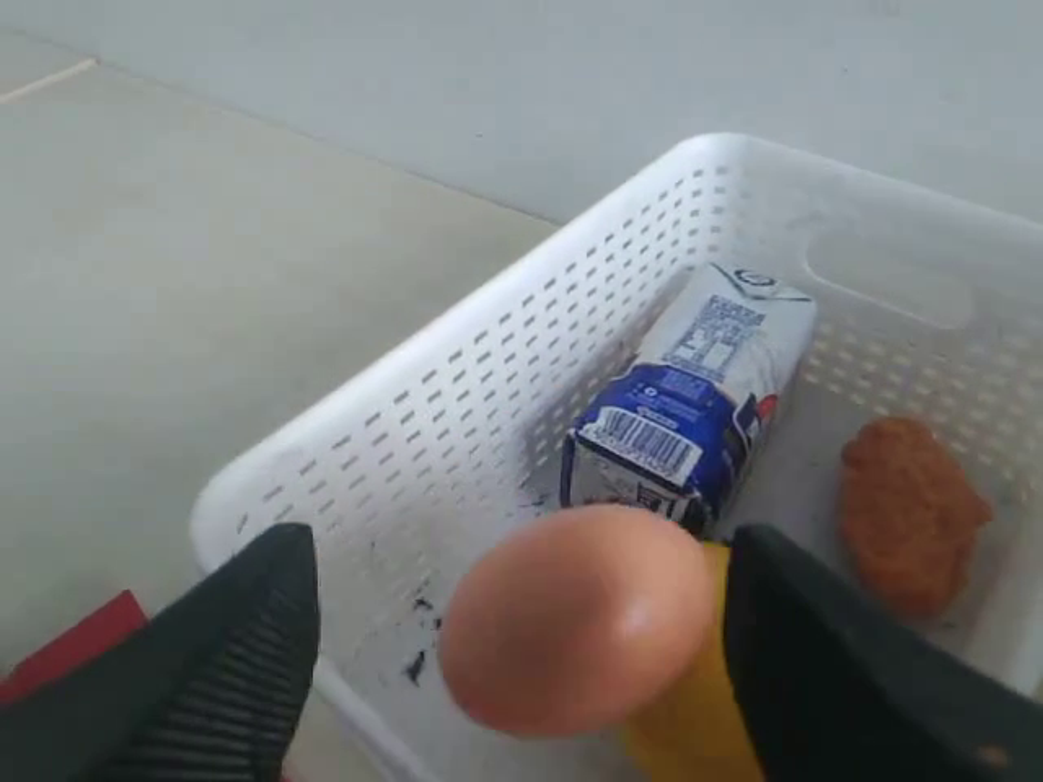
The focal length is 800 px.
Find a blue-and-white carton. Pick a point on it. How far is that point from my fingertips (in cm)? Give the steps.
Where the fingertips would meet: at (514, 572), depth ≈ 12.0 cm
Blue-and-white carton: at (686, 408), depth ≈ 23.1 cm
Forward = object depth − fingertip depth = 23.1 − 12.0 = 11.1 cm
Right of the fingertips ≈ 4.9 cm
Down from the fingertips ≈ -1.8 cm
Total distance = √(forward² + right² + down²) = √(11.1² + 4.9² + (-1.8)²) = 12.3 cm
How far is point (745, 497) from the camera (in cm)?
26.4
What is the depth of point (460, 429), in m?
0.23
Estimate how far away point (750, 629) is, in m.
0.11
